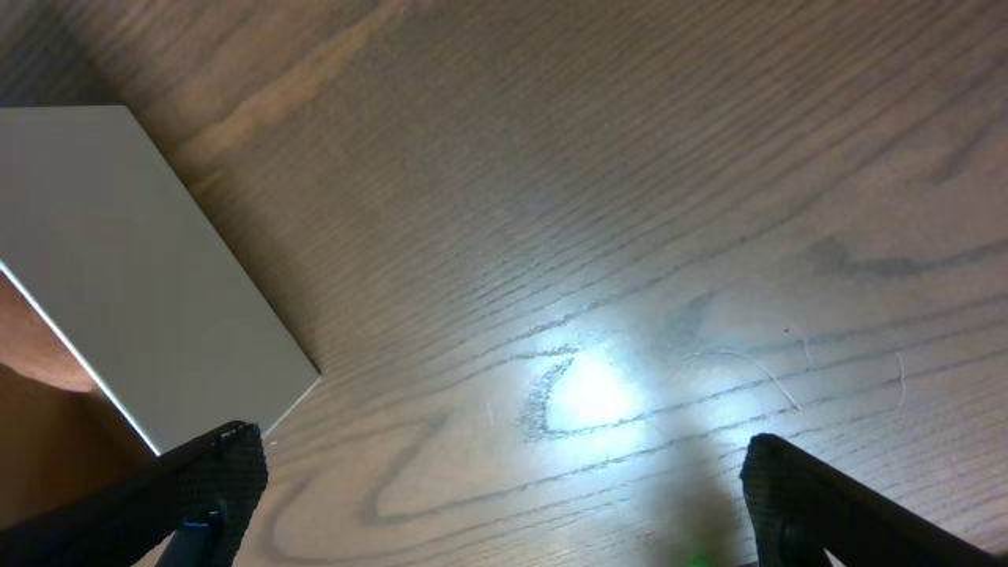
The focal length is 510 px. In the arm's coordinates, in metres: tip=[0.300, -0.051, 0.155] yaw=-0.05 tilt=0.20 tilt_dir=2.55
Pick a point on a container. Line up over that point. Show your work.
Container: at (144, 268)
Where the gripper would land: (560, 244)
Error right in the picture ~ -0.189 m
Error up in the picture ~ -0.006 m
Picture right, in the arm's axes = (cos(yaw), sin(yaw)) = (cos(-0.05), sin(-0.05)) = (0.999, -0.050)
Picture up, in the arm's axes = (-sin(yaw), cos(yaw)) = (0.050, 0.999)
Move = error right * picture right + error up * picture up = -0.189 * (0.999, -0.050) + (-0.006) * (0.050, 0.999) = (-0.189, 0.003) m
Goal = tip + move = (0.300, -0.051) + (-0.189, 0.003) = (0.111, -0.048) m
Length of the move = sqrt((-0.189)**2 + 0.003**2) = 0.189 m
Lined up before the move (within 0.02 m)? 0.189 >= 0.02, so no
